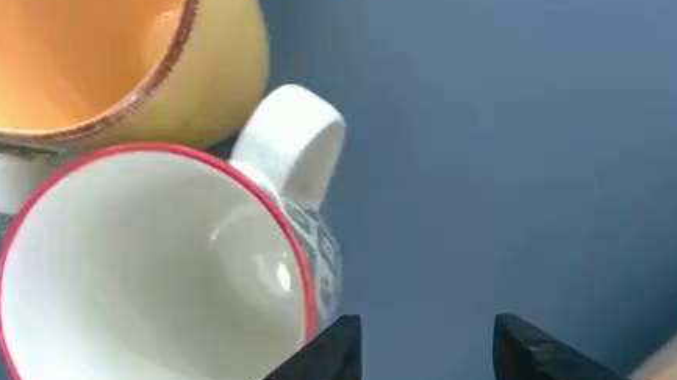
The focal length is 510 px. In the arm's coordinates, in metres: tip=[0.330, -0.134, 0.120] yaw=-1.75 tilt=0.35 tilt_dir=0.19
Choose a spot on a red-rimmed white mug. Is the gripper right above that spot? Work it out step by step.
Red-rimmed white mug: at (152, 291)
Spot straight below the gripper: (452, 289)
Gap right in the image: about -0.106 m
Gap up in the image: about 0.003 m
Image right, in the arm's axes = (cos(yaw), sin(yaw)) = (cos(-1.75), sin(-1.75)) = (-0.178, -0.984)
Image up, in the arm's axes = (-sin(yaw), cos(yaw)) = (0.984, -0.178)
Move = gap right * image right + gap up * image up = -0.106 * (-0.178, -0.984) + 0.003 * (0.984, -0.178) = (0.022, 0.104) m
Goal = tip + move = (0.330, -0.134) + (0.022, 0.104) = (0.352, -0.030) m
Distance to move = sqrt(0.022^2 + 0.104^2) = 0.106 m
Lined up (within 0.02 m)? 0.106 >= 0.02, so no
